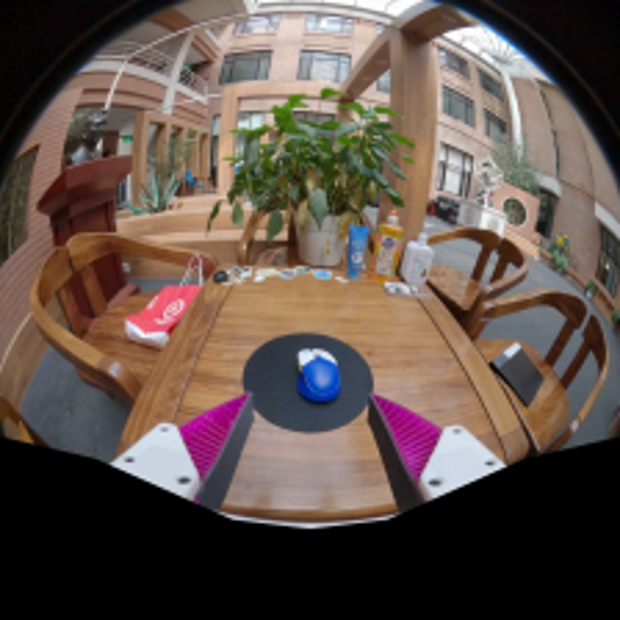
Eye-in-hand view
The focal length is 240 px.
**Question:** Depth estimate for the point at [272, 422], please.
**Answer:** 12.2 inches

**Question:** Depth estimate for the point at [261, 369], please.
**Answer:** 15.4 inches

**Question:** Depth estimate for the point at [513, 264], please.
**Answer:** 41.2 inches

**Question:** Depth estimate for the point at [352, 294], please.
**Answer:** 25.2 inches

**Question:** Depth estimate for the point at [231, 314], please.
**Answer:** 20.5 inches

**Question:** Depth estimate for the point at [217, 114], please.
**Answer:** 202.5 inches

